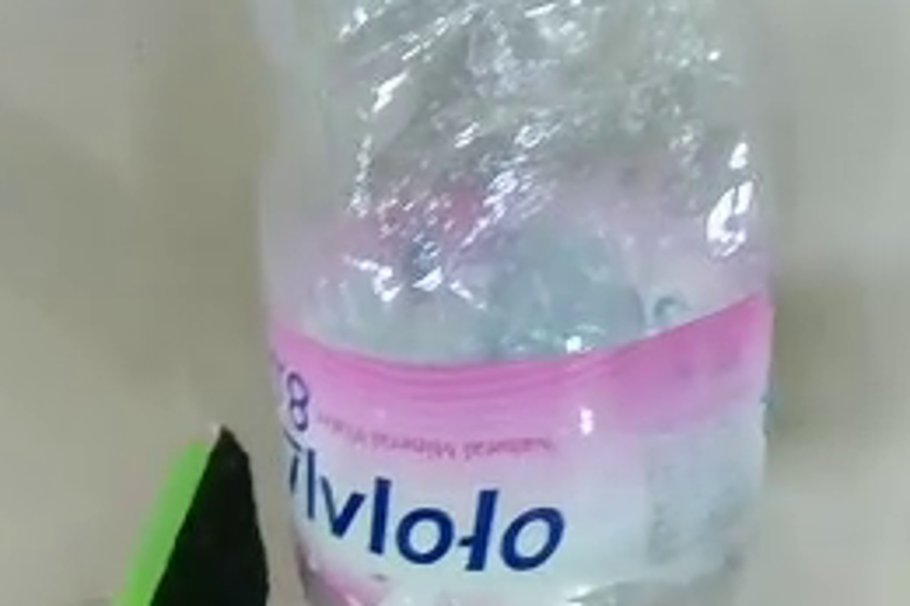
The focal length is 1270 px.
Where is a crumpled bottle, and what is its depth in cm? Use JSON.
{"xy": [502, 222], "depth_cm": 11.1}
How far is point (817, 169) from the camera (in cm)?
16.4
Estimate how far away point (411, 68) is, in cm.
10.8
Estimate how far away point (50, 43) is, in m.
0.151
